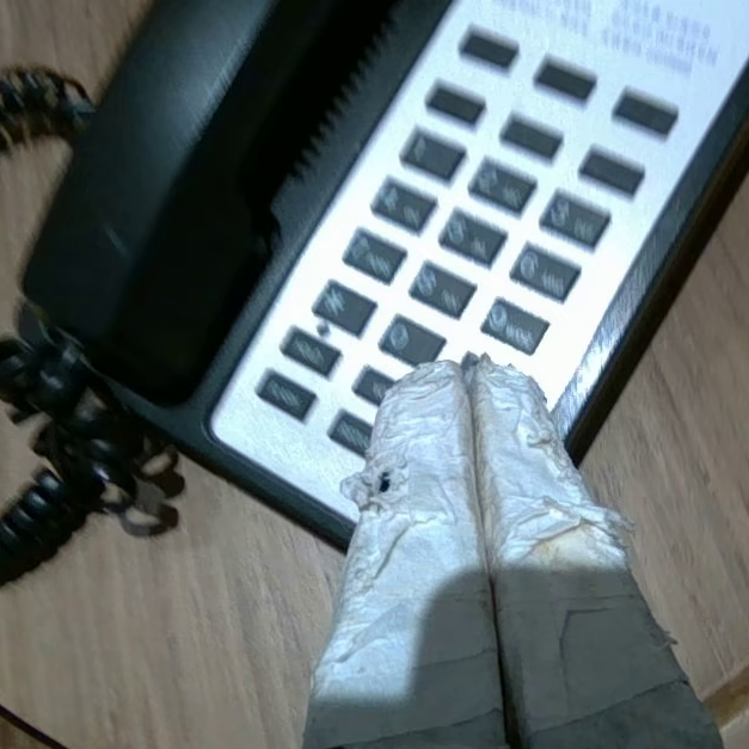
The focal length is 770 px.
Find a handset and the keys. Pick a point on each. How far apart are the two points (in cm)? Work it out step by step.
Handset: pixel (195, 178), depth ≈ 17.4 cm
Keys: pixel (470, 227), depth ≈ 19.1 cm
Difference across the image ≈ 6.4 cm
Depth difference = 19.1 − 17.4 = 1.7 cm
Distance = √(difference across the image² + depth difference²) = √(6.4² + 1.7²) = 6.6 cm
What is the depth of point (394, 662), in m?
0.074
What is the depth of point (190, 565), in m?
0.217
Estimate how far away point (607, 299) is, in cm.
18.2
